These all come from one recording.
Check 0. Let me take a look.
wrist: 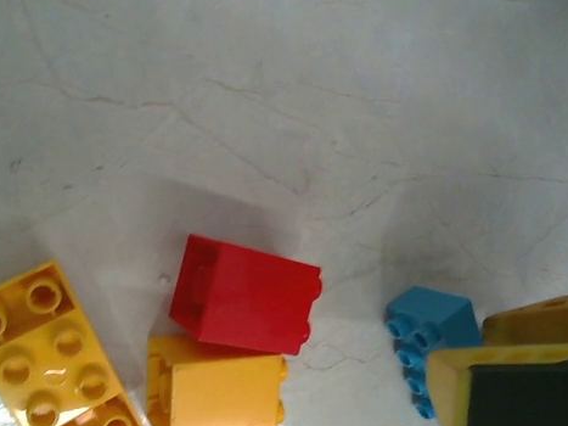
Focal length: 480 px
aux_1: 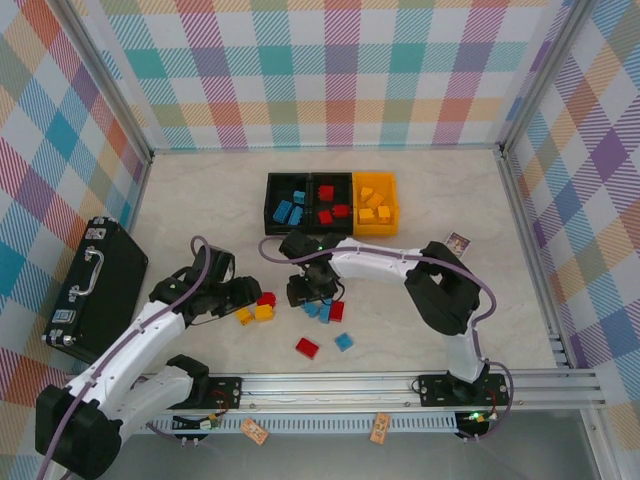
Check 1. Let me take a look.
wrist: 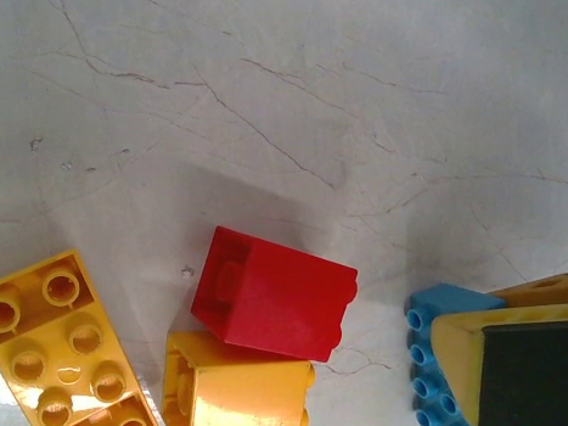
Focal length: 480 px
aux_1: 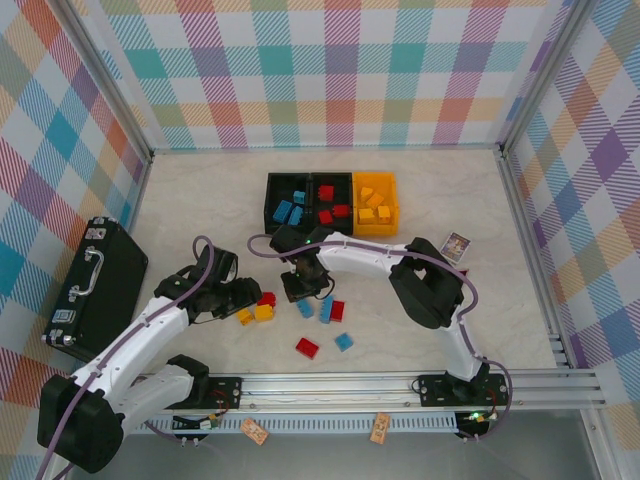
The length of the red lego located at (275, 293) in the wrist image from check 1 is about 0.048 metres.
